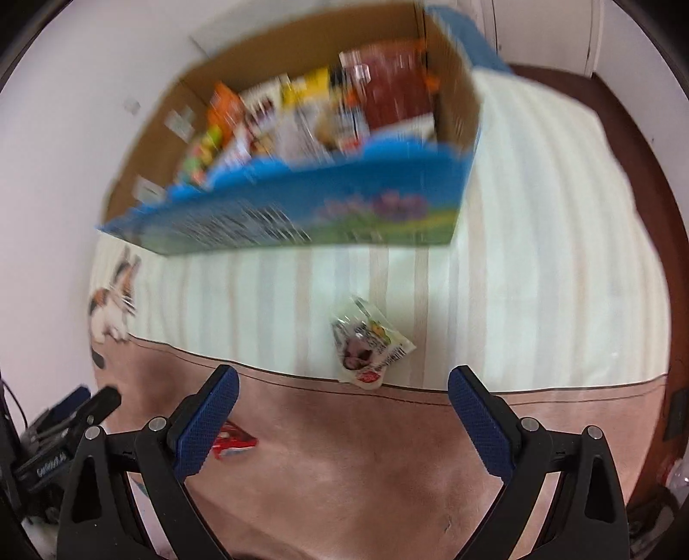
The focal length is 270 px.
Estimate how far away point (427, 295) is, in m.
0.223
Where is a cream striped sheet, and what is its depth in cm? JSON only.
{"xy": [546, 290], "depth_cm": 18.8}
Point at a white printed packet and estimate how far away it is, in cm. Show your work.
Pixel: (367, 343)
Endpoints: (331, 319), (385, 370)
Span in pixels = √((385 - 331)² + (370 - 319)²) = 74 px
Physical span ≈ 6.8 cm
Depth = focal length · physical span / span in pixels = 270 · 6.8 / 74 = 24.8 cm
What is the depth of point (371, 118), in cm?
21.1
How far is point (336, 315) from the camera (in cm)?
24.5
